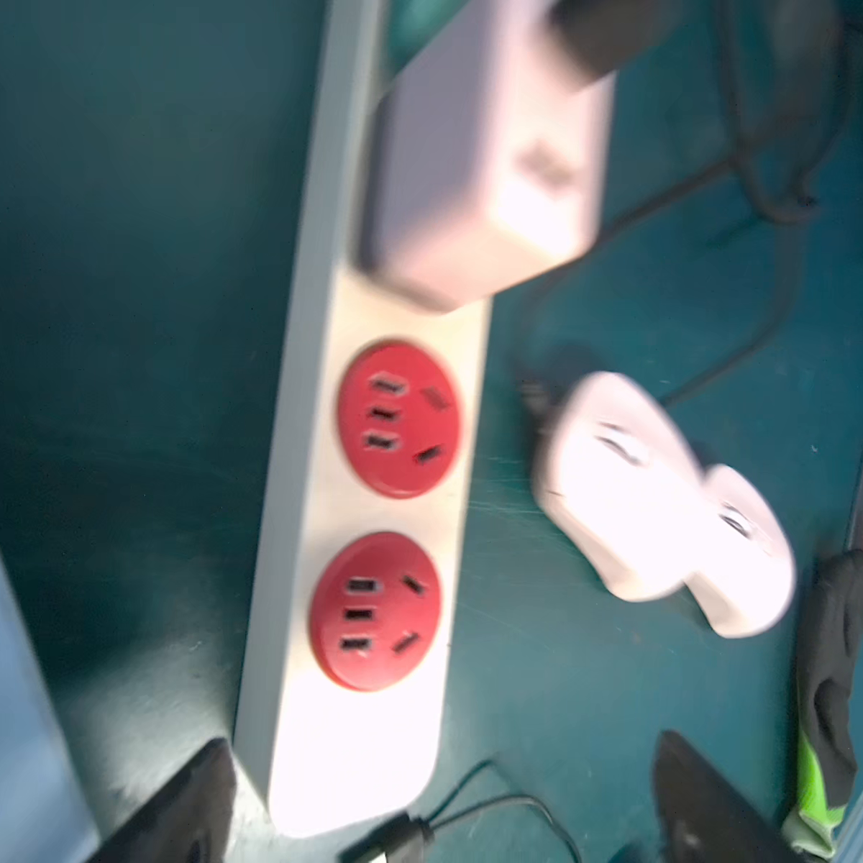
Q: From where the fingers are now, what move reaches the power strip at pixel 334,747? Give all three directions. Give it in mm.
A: 25 left / 14 down / 9 forward
